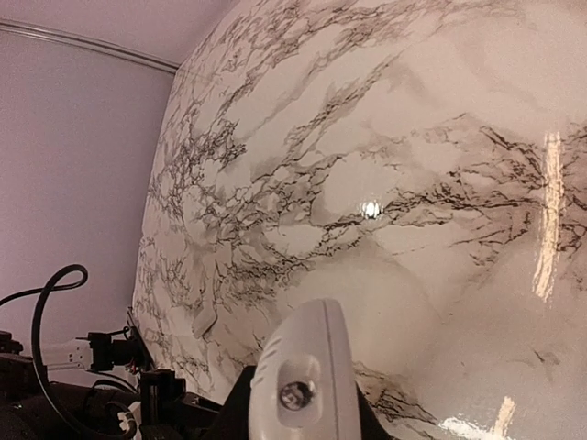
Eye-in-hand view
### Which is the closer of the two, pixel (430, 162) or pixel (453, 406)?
pixel (453, 406)

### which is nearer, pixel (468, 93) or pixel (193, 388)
pixel (468, 93)

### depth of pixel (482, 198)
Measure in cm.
around 13.6 centimetres

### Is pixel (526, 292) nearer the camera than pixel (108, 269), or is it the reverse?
pixel (526, 292)

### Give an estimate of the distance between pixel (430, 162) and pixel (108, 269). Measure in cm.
around 86.8 centimetres

